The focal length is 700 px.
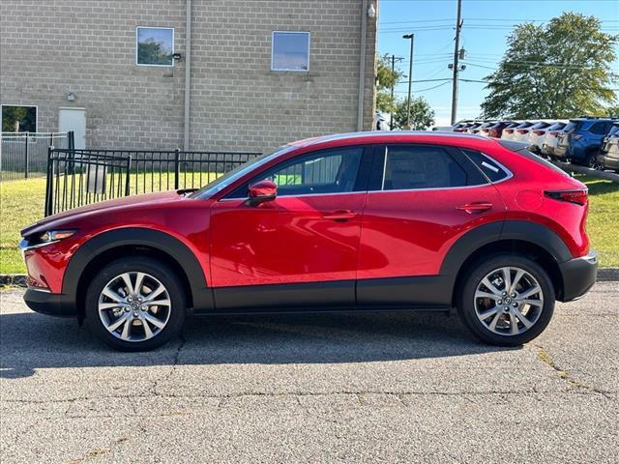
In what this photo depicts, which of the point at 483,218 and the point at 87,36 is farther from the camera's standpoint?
the point at 87,36

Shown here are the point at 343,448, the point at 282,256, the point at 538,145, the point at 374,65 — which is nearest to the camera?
the point at 343,448

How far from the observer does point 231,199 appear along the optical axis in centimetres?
571

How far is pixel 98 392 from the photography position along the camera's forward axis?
4836 mm

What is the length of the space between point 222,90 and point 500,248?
19.3m

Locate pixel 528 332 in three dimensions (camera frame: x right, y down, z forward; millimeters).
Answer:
(1806, 825, 5750)

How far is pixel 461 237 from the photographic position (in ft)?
18.6

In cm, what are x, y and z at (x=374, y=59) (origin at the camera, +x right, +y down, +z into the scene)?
(220, -580, 2345)

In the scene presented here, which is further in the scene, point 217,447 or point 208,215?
point 208,215

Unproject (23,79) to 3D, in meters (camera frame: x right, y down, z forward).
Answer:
(-9.90, -5.28, 24.17)

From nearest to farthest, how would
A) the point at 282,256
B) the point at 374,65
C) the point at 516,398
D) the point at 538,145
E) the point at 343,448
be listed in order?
the point at 343,448 < the point at 516,398 < the point at 282,256 < the point at 374,65 < the point at 538,145

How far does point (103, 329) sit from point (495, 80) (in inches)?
2599

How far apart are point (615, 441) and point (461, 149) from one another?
2698mm

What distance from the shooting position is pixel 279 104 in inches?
949

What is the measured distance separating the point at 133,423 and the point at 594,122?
2271 cm

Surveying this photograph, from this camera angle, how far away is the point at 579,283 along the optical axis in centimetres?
581

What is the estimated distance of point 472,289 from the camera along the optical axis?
5703 millimetres

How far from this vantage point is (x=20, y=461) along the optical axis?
3.82 meters

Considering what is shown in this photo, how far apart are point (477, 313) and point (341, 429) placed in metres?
2.00

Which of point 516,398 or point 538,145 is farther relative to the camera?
point 538,145

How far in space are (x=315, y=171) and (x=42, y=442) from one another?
305 centimetres

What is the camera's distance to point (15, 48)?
78.2 feet

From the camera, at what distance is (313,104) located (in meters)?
24.0
